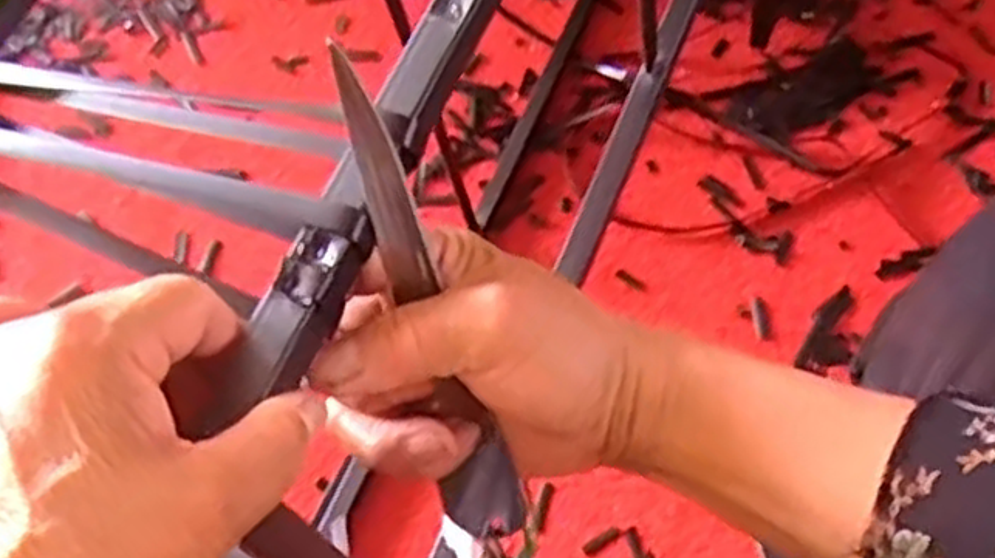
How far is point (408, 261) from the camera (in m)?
0.294
